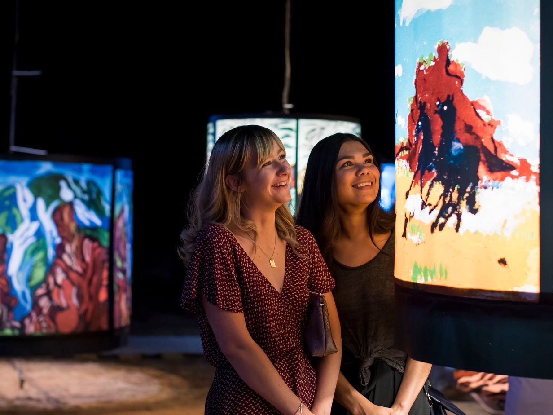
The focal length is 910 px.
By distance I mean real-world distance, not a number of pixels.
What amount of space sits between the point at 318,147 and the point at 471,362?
1489mm

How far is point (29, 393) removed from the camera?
8.20 metres

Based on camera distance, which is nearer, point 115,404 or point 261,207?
point 261,207

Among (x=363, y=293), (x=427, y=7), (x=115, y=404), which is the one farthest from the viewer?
(x=115, y=404)

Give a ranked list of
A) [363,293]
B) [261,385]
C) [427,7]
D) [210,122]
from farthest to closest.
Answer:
[210,122] > [363,293] > [261,385] > [427,7]

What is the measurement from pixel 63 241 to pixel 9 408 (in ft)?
10.2

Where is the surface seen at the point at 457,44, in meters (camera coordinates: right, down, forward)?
(0.37, -0.33, 1.85)

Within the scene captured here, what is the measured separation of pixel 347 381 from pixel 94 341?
26.3 ft

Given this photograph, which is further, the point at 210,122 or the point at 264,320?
the point at 210,122

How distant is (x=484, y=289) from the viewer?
5.95 feet

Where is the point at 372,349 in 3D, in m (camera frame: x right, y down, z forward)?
(0.32, 0.47, 3.05)

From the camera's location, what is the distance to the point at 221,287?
2560mm

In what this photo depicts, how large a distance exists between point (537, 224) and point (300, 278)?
1.11m

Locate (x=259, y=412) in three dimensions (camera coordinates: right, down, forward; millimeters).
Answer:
(-48, 592, 2639)

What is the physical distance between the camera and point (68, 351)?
1035 centimetres

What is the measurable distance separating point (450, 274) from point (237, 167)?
102cm

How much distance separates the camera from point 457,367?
1856mm

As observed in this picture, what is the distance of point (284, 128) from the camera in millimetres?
9729

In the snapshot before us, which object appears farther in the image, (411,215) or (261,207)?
(261,207)

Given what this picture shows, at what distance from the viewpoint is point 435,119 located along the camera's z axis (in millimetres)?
1911

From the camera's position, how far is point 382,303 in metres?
3.07

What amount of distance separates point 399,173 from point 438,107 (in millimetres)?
242

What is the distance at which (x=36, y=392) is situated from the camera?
324 inches
